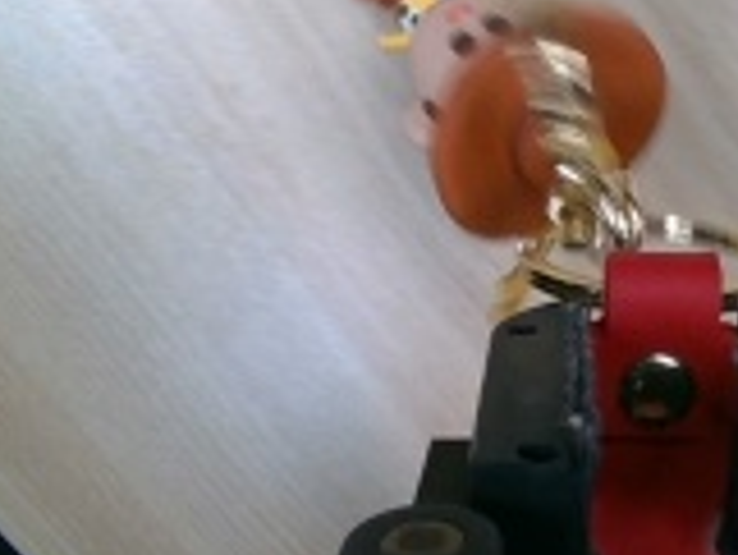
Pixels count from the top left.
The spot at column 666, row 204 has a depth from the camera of 0.208 metres.
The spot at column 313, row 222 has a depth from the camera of 0.220 metres.
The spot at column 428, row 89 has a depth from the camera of 0.202 metres.
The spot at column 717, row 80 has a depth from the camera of 0.201 metres.
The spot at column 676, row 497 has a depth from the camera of 0.093 metres.
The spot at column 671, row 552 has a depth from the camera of 0.096 metres.
